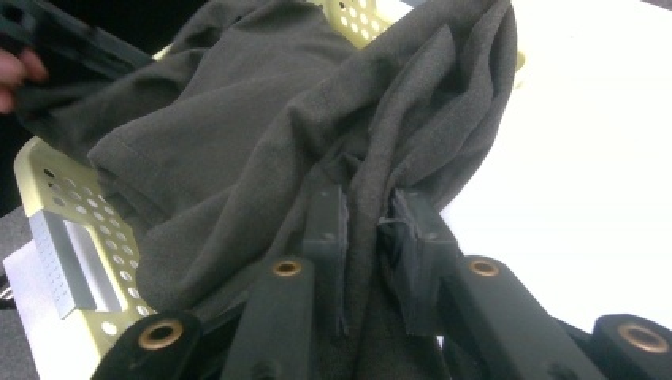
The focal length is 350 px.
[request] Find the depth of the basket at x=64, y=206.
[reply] 23.2 cm
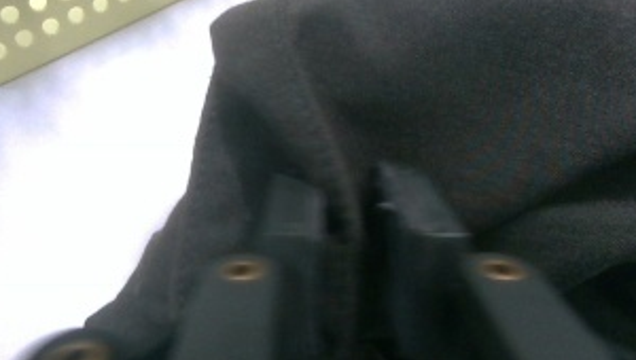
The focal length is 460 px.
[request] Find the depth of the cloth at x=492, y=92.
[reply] 9.0 cm
